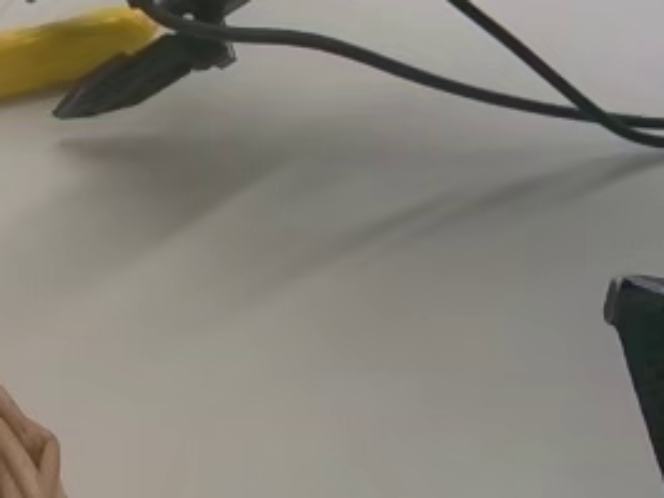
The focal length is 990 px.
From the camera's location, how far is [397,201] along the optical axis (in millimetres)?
415

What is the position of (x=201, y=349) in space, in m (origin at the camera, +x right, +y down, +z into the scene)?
(-0.047, 0.036, 0.353)

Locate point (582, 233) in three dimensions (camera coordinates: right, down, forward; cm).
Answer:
(9.4, -0.6, 40.5)

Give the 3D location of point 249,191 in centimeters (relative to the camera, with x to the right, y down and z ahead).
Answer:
(-3.6, -2.4, 41.9)

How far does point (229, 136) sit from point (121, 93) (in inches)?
2.09

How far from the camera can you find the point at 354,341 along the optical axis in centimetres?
35.9

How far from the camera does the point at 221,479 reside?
31.2 centimetres

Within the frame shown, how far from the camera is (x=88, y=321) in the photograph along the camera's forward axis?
1.182ft

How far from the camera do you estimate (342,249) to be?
39.4 cm

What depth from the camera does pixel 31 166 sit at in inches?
16.93

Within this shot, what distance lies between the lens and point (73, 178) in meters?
0.42

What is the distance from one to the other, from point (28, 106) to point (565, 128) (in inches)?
9.69

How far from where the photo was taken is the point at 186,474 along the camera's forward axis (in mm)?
313

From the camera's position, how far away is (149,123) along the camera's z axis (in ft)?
1.49

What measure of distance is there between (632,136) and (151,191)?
20.4 centimetres
